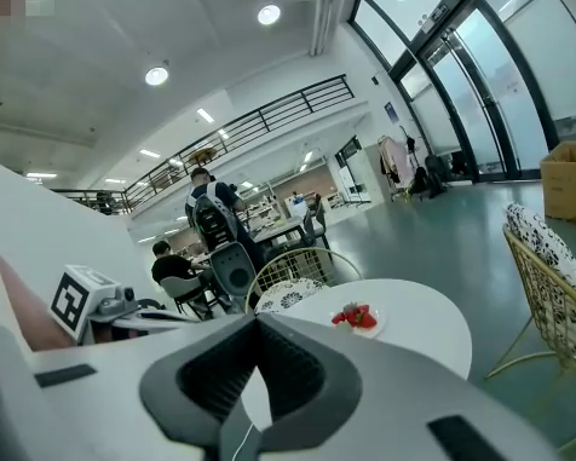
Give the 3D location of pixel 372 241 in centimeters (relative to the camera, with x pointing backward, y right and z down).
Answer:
(-296.6, 139.9, 18.2)

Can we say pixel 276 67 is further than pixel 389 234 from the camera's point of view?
Yes

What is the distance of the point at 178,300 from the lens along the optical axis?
6.294 ft

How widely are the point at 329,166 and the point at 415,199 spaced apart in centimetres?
311.8

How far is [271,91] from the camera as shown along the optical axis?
14.179 feet

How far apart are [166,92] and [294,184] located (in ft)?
15.660

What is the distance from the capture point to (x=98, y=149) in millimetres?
3602

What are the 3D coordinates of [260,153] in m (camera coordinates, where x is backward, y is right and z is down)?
(-4.426, -0.665, -1.990)

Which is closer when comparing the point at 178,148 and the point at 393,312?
the point at 393,312

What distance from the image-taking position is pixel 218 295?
2.328m

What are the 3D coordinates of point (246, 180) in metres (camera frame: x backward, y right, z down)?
(-5.420, -1.269, -1.541)

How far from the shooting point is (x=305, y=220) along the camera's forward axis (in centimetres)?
205.1

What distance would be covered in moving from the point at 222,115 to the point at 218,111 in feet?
0.527

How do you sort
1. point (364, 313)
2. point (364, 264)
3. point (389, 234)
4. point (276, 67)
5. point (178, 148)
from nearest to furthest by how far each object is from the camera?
point (364, 313)
point (364, 264)
point (389, 234)
point (276, 67)
point (178, 148)

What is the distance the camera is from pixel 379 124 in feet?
13.575

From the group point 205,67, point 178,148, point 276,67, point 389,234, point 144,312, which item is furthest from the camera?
point 178,148

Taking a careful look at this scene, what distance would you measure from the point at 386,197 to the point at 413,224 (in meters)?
2.291

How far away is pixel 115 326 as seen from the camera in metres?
0.138

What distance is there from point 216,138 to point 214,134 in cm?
22.6

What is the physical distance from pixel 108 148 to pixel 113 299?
22.623 feet

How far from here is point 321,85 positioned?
14.023 feet

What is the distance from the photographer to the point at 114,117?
3290mm
